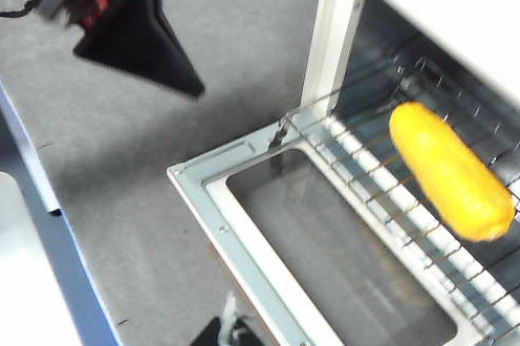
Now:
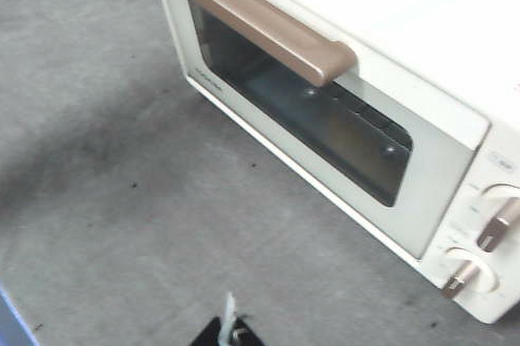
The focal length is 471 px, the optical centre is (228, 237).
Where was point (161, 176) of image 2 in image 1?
[261, 199]
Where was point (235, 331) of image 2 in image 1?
on the gripper
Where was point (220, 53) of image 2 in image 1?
[348, 97]
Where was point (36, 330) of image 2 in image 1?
[119, 325]
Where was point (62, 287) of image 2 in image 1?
[150, 287]
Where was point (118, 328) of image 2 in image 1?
hidden
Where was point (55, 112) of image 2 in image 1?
[161, 111]
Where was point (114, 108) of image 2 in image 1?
[221, 122]
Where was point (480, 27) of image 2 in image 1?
out of view
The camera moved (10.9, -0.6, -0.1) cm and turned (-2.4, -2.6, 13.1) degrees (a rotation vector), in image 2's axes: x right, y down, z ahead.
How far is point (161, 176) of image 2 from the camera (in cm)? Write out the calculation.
Match in image 1: (261, 199)
Lens distortion: small
Corrected for the turn = (261, 199) rotated by (2.4, 2.6, -13.1) degrees = (271, 170)
Disparity in x = 271 - 161 = 110 px
Pixels from centre = 271 - 228 = 43 px
Depth = (focal length × move right - pixels from centre × move ahead) / disparity = (471 × 10.9 - 43 × (-0.1)) / 110 = (5133.9 - (-4.3)) / 110 = 5138.2 / 110 = 46.7 cm
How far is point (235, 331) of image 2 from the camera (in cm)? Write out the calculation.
Match in image 1: it moves with the camera, so can't triangulate
Depth by eye ≈ 11.8 cm
